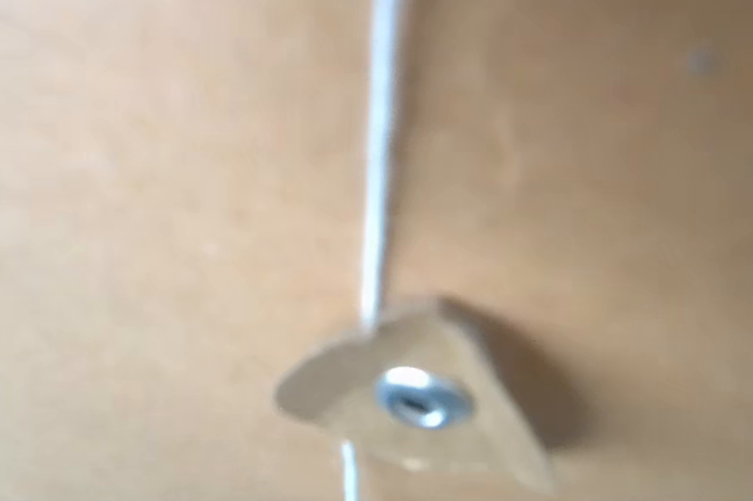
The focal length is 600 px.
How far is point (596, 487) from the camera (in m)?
0.065
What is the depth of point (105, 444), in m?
0.088
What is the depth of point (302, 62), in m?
0.042
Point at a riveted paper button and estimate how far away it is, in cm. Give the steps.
Pixel: (420, 395)
Edges: (332, 340), (542, 444)
Size in pixels = sqrt((542 - 332)**2 + (444 - 340)**2) = 234 px
Physical size ~ 2.3 cm
Depth = focal length * physical size / size in pixels = 600 * 2.3 / 234 = 5.9 cm
